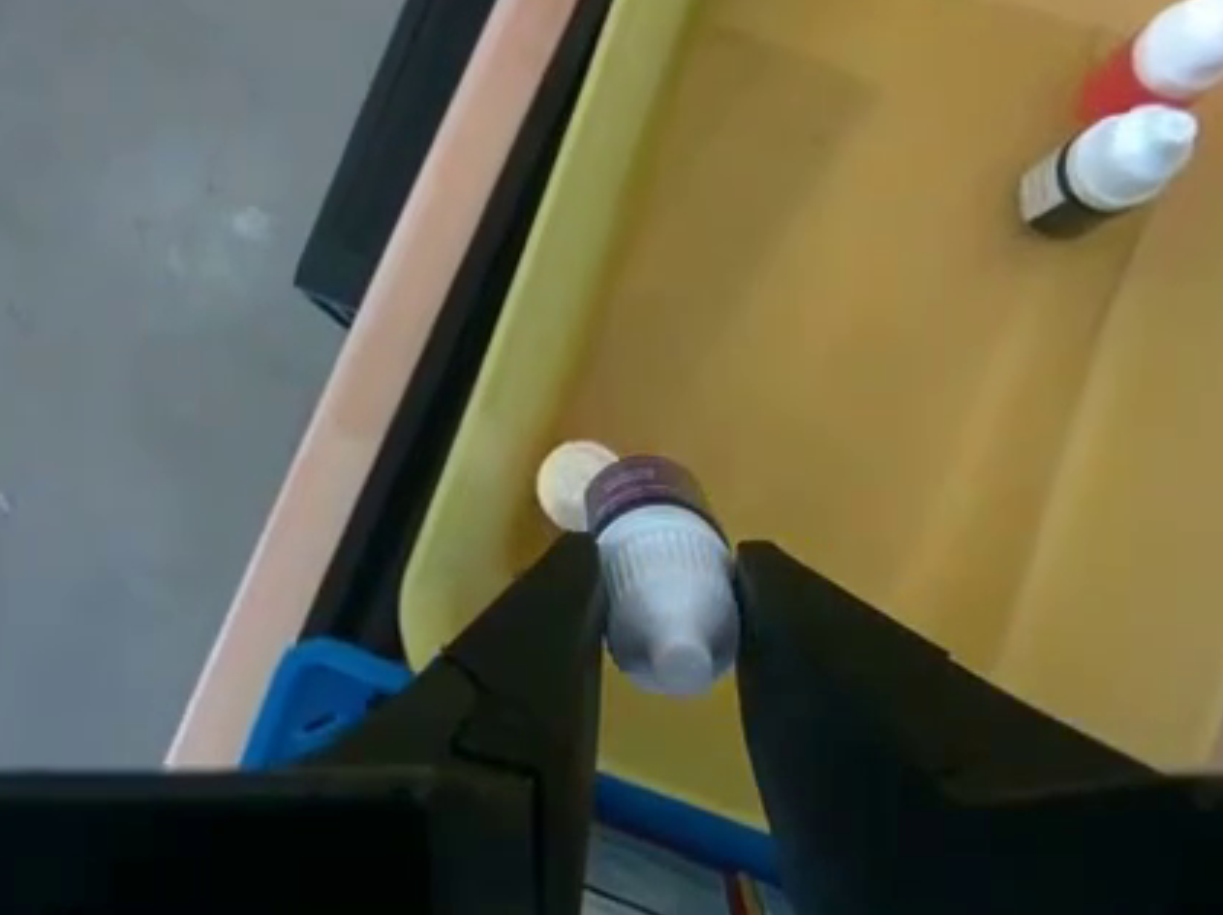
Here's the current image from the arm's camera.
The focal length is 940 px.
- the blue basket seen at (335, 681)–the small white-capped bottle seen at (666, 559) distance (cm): 9
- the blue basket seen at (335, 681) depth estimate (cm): 17
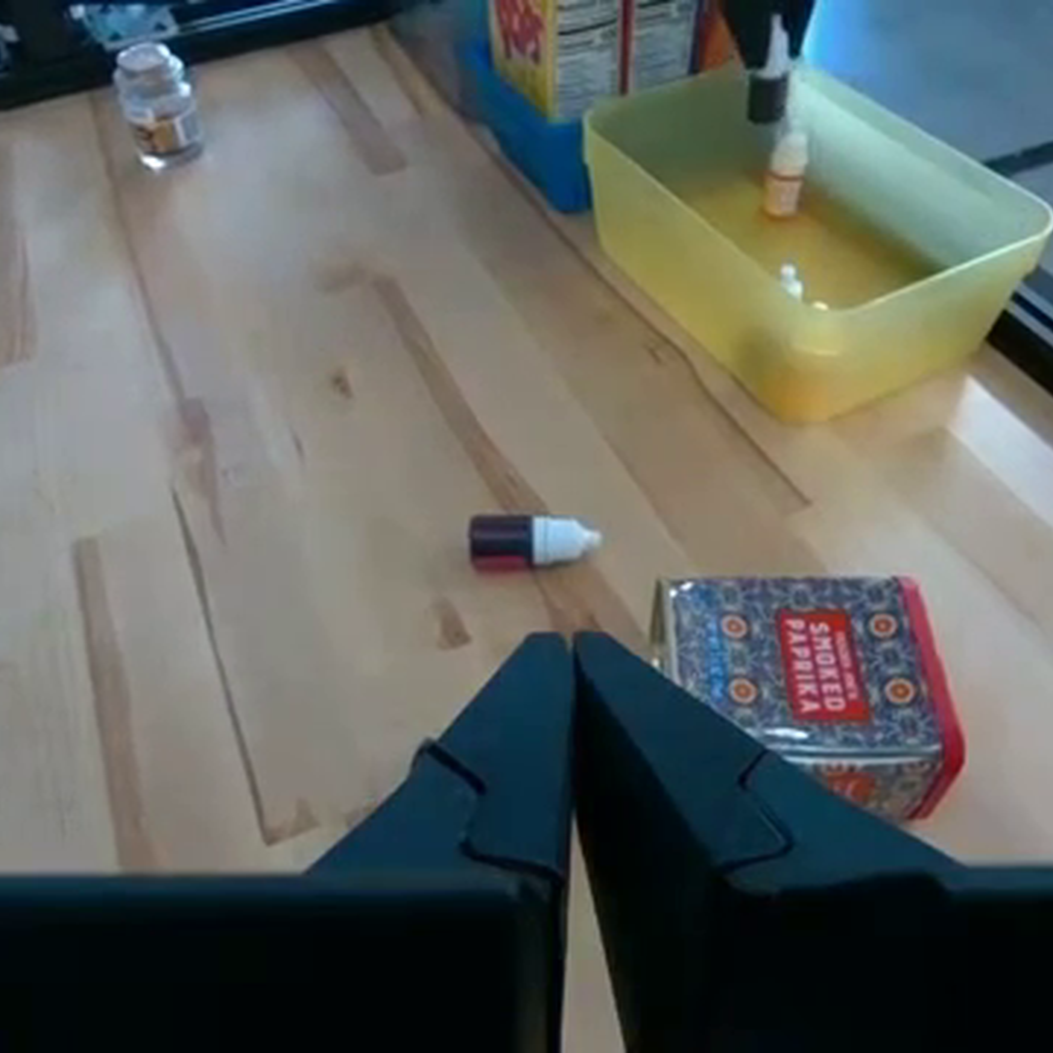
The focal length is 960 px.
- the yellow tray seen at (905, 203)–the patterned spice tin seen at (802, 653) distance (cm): 27
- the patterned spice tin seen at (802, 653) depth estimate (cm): 28
